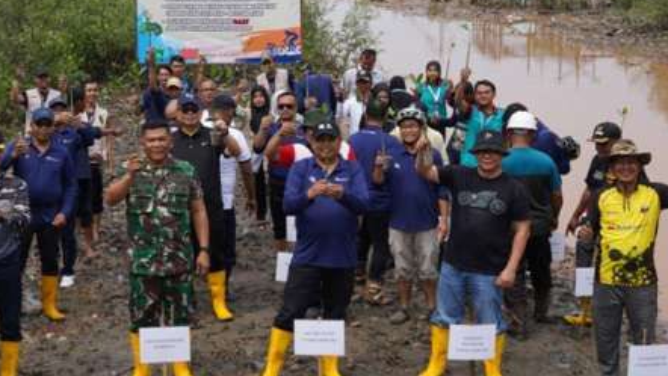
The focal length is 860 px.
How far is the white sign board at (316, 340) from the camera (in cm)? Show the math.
Edges: (292, 337), (345, 337)
Physical size ≈ 32.9 cm
Size in pixels = 345 − 292 = 53 px
Distance from the camera = focal length × physical size / size in pixels = 860 × 32.9 / 53 = 533.8 cm
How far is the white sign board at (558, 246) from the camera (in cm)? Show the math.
Edges: (558, 230), (558, 262)
Physical size ≈ 26.1 cm
Size in pixels = 262 − 230 = 32 px
Distance from the camera = focal length × physical size / size in pixels = 860 × 26.1 / 32 = 701.4 cm
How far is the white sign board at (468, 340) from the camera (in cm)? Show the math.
Edges: (447, 343), (496, 343)
Physical size ≈ 29.9 cm
Size in pixels = 496 − 447 = 49 px
Distance from the camera = focal length × physical size / size in pixels = 860 × 29.9 / 49 = 524.8 cm
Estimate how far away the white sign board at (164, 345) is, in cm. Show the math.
Edges: (138, 345), (191, 345)
Physical size ≈ 32.8 cm
Size in pixels = 191 − 138 = 53 px
Distance from the camera = focal length × physical size / size in pixels = 860 × 32.8 / 53 = 532.2 cm
